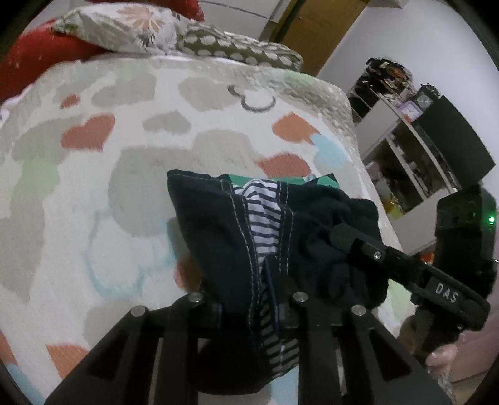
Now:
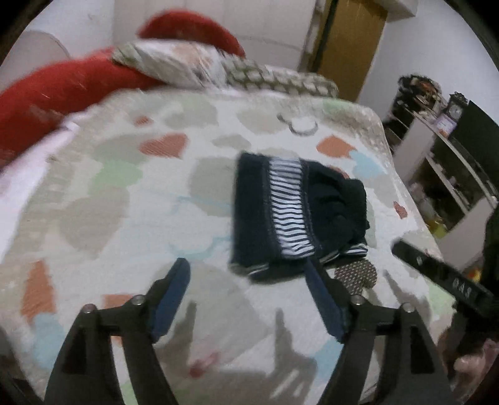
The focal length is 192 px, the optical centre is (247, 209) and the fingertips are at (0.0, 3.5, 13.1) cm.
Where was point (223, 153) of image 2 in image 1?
[155, 139]
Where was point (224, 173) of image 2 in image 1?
[153, 170]
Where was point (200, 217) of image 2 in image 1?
[122, 239]
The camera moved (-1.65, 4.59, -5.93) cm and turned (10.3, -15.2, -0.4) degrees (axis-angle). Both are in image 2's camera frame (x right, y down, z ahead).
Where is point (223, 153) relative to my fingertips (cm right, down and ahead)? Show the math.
Same point in image 1: (155, 139)
Lens distortion: too large to triangulate
Depth ≈ 31.3 cm
Right of the camera ≈ -4.1 cm
Down from the camera ≈ -9.5 cm
Offset = (right, down, depth) − fingertips = (-4.1, -9.5, 31.3) − (0.0, 3.5, 13.1) = (-4.1, -13.0, 18.2) cm
Would the fingertips close on that exact spot? no
